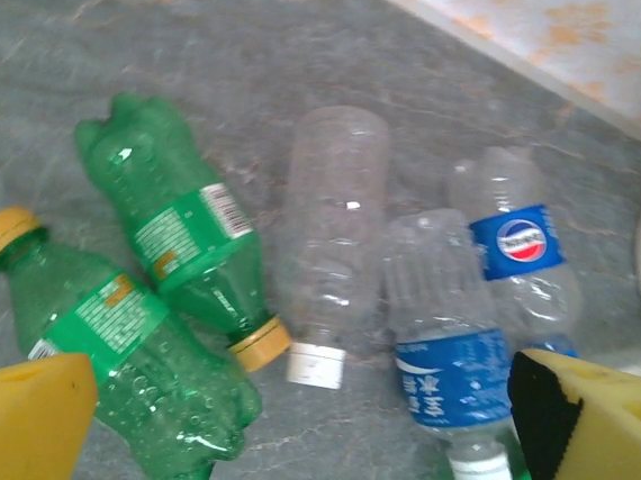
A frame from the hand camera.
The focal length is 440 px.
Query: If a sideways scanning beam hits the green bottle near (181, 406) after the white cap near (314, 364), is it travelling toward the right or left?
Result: left
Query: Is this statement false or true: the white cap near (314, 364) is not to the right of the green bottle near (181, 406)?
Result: false
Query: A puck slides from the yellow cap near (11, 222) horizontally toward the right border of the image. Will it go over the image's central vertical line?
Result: yes
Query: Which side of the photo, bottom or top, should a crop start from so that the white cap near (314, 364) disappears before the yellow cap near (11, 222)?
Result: bottom
